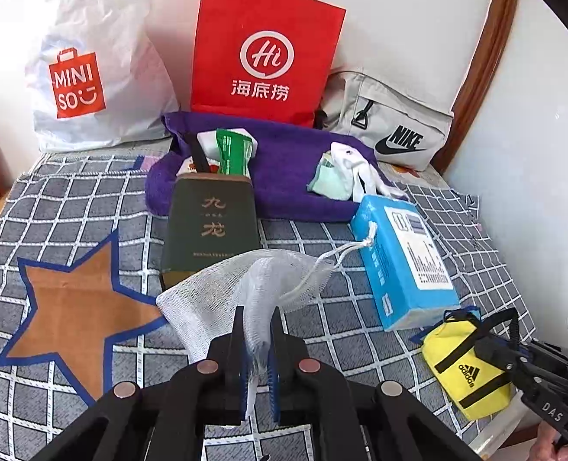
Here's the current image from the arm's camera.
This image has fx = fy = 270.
Operator: How far does the checked cover seen at [43, 214] lie from the point of view of this shot in inches? Round it. Digits only.
Robot: 9
Operator: how far apart the white Miniso bag seen at [95, 72] and pixel [213, 116]
I need it in inches. Round it. Digits only.
Robot: 8
Operator: How far is pixel [135, 263] from where the picture was taken in inches? Round it. Digits only.
Robot: 9
Operator: Estimate the camera's range to the green packet seen at [234, 149]. I need it in inches. Round it. Digits only.
Robot: 14
Operator: Looking at this photo, what's the depth of pixel [204, 148] in inches? Round it. Digits only.
Robot: 14
Operator: Find the distance between pixel [240, 154] and the camera. I need it in inches. Round it. Digits only.
Robot: 14
